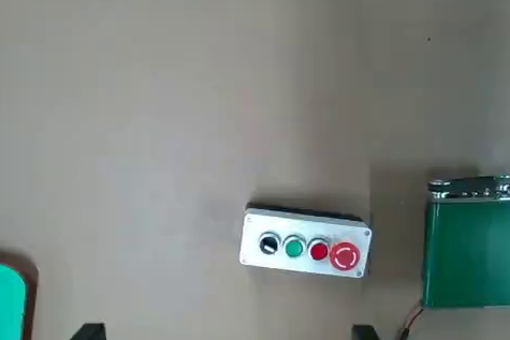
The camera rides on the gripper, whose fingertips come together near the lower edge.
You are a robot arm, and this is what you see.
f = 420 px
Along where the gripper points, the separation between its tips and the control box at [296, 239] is 38.9 cm.
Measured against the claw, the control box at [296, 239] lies right.
